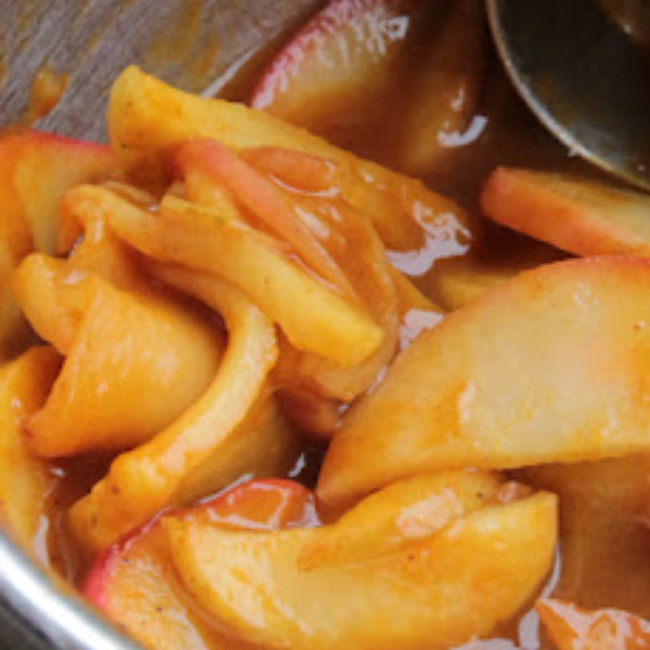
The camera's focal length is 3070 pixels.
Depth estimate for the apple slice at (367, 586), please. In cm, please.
44.9 cm

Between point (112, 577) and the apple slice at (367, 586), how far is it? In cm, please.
3.7 cm

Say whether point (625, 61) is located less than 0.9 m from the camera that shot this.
Yep

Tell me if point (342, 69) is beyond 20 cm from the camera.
Yep

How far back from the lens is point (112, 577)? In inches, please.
17.7 in

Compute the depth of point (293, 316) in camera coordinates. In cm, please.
46.8 cm

